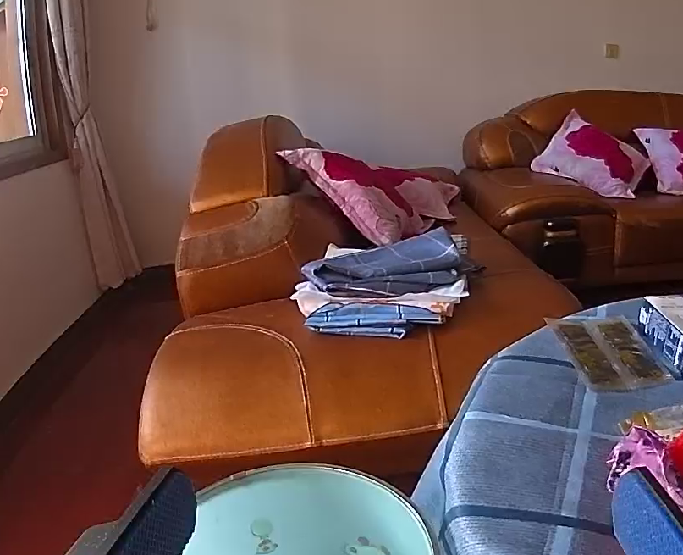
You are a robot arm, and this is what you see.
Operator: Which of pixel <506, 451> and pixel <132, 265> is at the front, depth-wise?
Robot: Pixel <506, 451>.
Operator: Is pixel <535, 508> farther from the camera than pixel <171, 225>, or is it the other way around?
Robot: Pixel <171, 225>.
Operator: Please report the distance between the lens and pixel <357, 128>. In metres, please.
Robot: Approximately 2.73 m.
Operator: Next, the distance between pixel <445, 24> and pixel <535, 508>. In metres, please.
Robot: Approximately 2.75 m.
